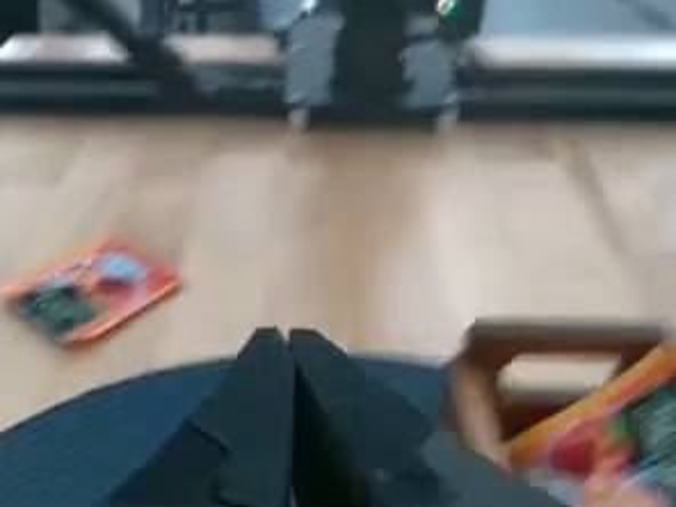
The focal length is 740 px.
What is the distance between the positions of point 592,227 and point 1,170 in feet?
1.241

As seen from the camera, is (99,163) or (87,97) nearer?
(99,163)

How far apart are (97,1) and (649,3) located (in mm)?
3268

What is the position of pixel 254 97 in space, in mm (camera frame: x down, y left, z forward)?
(-118, 64, 556)

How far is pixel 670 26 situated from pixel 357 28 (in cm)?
293.9

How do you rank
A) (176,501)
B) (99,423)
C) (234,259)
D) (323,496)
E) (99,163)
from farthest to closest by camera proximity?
(99,163) > (234,259) > (99,423) > (323,496) > (176,501)

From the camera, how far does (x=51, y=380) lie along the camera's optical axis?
32.1 cm

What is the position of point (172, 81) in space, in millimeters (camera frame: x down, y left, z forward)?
(-130, 126, 548)

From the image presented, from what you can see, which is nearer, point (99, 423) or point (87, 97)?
point (99, 423)

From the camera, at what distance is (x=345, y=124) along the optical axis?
55.8 cm

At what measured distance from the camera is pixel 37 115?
554mm

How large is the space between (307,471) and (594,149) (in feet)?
1.620

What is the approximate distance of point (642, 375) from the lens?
0.871 ft

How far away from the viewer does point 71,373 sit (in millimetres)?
325

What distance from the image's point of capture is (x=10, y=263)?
1.286ft

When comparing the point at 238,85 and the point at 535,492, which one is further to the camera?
the point at 238,85

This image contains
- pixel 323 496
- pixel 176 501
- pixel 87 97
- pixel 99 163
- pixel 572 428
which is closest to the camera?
pixel 176 501

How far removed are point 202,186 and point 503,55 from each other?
0.318 metres

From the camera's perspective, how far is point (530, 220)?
46.1 cm

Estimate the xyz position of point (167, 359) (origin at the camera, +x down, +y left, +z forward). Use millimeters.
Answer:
(49, 80, 337)

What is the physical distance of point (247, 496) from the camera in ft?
0.201

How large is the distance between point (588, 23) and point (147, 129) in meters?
2.888

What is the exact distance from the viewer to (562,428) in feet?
0.895
